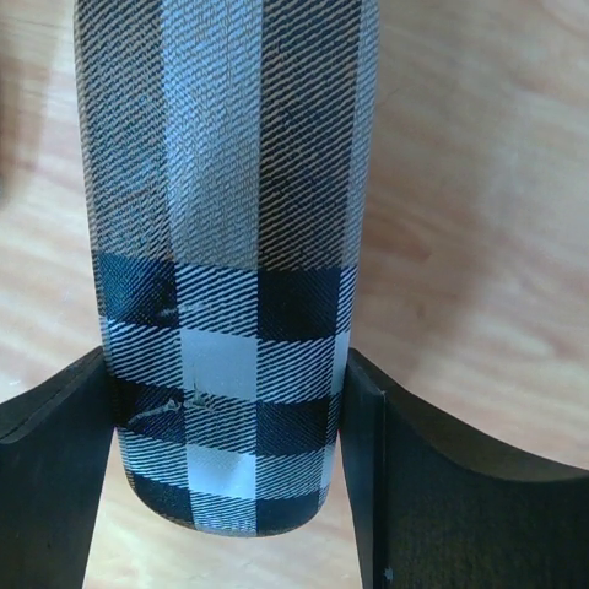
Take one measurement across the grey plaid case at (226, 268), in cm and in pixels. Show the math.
True size: about 5.8 cm
Opposite edges: (93, 268), (356, 268)
Size in the image = 356 - 93 = 263 px
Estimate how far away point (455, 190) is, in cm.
15.2
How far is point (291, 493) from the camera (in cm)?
13.5
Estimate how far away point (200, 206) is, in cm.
10.4
